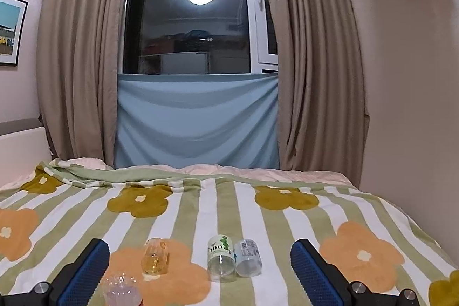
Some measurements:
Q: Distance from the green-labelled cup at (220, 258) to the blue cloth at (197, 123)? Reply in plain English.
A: About 39.8 inches, straight-line.
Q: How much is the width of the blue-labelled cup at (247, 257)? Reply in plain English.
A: Just about 2.2 inches.
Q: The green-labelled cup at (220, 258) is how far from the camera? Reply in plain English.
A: It's 17.1 inches away.
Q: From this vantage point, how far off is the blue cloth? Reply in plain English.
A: Somewhere near 51.4 inches.
